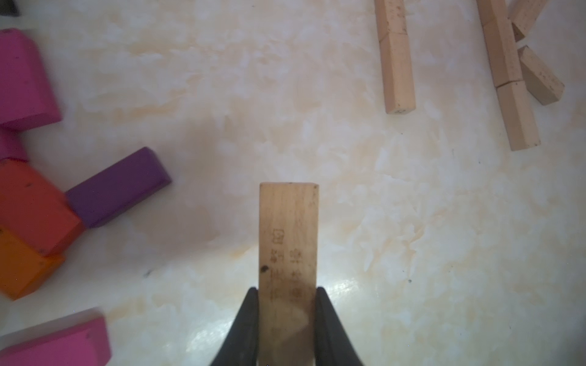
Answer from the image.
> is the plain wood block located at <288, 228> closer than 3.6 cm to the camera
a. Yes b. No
b
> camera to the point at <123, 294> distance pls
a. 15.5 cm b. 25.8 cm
a
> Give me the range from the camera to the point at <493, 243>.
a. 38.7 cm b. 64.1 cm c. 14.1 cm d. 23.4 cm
d
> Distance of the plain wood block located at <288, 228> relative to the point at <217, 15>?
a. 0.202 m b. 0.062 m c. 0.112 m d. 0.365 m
a
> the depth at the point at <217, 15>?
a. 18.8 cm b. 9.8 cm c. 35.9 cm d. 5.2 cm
a
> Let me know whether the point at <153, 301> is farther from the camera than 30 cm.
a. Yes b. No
b
